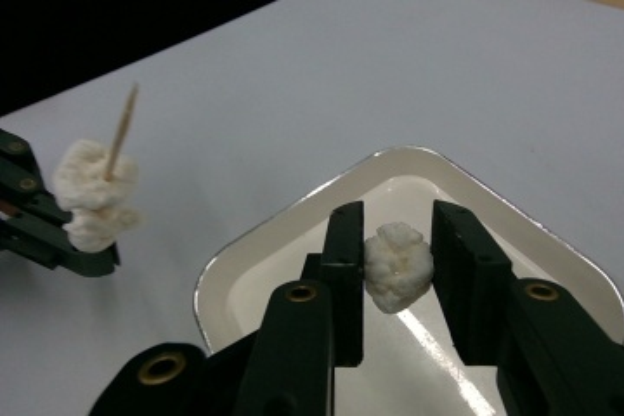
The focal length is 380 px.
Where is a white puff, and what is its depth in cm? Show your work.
Position in the image: (397, 266)
Edges: (398, 222), (398, 311)
Span in pixels = 311 − 222 = 89 px
Real span ≈ 2.1 cm
Distance from the camera = focal length × real span / span in pixels = 380 × 2.1 / 89 = 9.0 cm
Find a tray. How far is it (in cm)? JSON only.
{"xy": [260, 252], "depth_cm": 20.5}
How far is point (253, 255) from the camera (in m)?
0.204
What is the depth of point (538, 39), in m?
0.302
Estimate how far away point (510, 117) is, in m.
0.248
